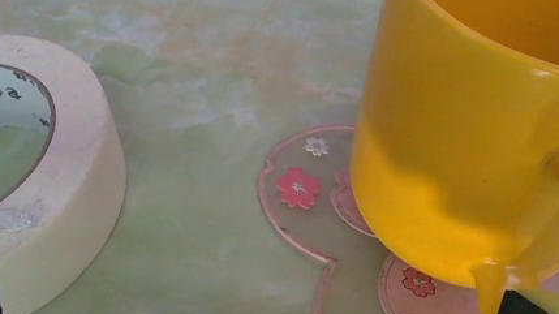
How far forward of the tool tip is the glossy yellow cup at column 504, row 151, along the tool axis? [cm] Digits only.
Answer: 2.6
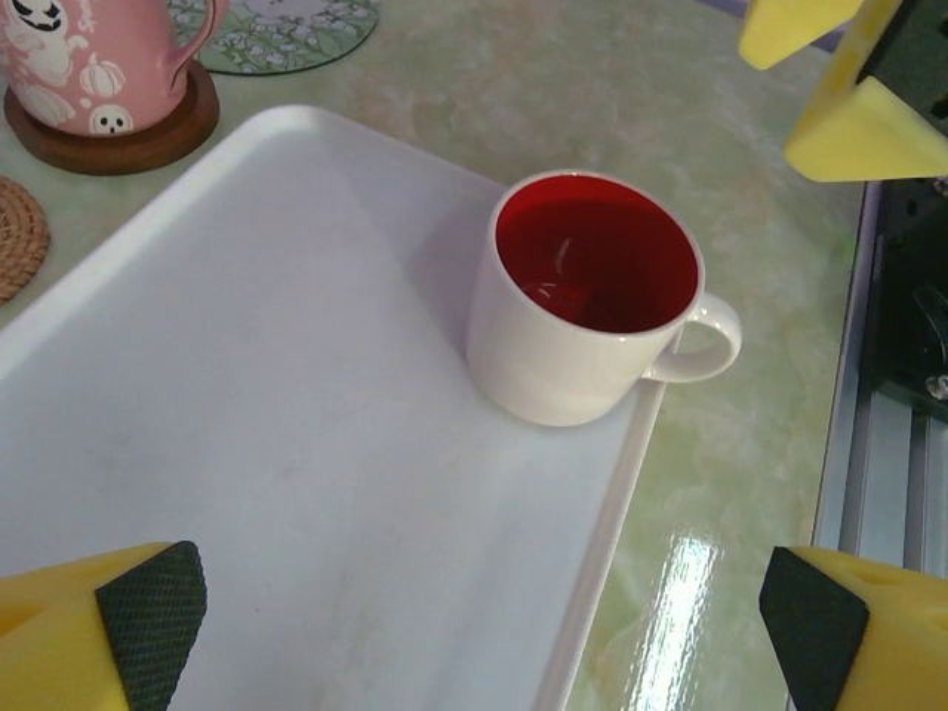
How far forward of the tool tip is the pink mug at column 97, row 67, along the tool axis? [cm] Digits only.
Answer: 24.0
